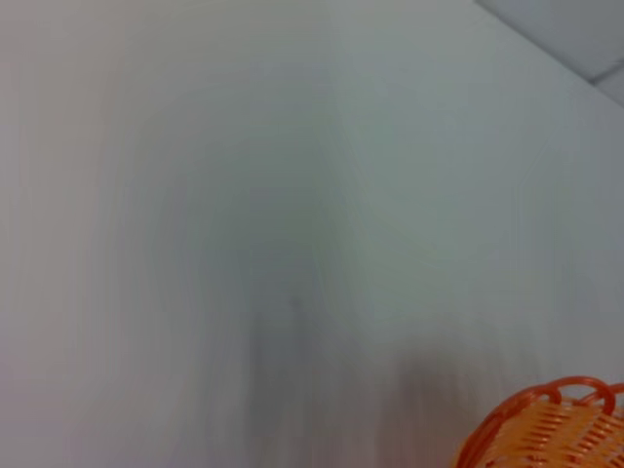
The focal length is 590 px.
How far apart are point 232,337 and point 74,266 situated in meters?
0.056

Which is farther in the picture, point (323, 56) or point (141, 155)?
point (323, 56)

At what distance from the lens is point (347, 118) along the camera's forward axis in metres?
0.285

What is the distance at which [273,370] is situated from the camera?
20.7 centimetres

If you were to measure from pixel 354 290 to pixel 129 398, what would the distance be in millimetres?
106

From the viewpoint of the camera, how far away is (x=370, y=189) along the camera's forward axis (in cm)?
27.7

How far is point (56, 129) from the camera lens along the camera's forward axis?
0.615ft

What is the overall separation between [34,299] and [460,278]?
20.3 cm

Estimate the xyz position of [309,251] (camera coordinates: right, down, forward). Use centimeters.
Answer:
(0.2, 0.6, 23.8)

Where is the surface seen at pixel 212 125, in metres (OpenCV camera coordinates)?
(-0.036, -0.043, 0.229)

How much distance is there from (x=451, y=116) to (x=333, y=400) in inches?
7.82

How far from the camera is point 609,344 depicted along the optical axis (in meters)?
0.377

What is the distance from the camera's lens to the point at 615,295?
0.407 meters

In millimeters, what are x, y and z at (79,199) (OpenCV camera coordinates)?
(-69, -12, 184)

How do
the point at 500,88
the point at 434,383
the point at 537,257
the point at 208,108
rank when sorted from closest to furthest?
1. the point at 208,108
2. the point at 434,383
3. the point at 537,257
4. the point at 500,88

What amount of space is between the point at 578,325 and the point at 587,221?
94mm

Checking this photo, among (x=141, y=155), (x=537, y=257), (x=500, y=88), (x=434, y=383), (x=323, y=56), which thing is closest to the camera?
(x=141, y=155)

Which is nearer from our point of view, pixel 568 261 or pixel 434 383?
pixel 434 383

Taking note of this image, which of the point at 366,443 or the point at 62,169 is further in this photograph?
the point at 366,443

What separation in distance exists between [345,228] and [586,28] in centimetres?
31.6

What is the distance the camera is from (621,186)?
1.592 ft

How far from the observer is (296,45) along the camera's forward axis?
0.918ft

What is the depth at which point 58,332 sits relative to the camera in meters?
0.166
